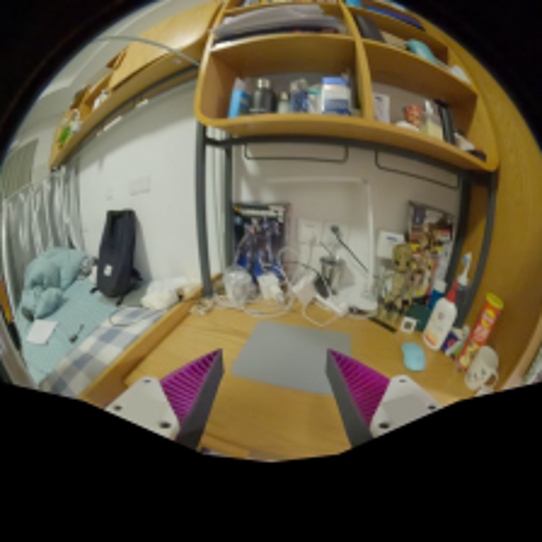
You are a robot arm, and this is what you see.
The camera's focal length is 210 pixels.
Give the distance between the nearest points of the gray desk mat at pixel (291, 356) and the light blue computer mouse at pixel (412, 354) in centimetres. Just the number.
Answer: 14
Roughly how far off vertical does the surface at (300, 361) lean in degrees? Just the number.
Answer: 90
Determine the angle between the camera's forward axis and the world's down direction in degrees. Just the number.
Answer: 65
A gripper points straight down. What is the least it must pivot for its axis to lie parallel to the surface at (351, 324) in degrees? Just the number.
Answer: 90
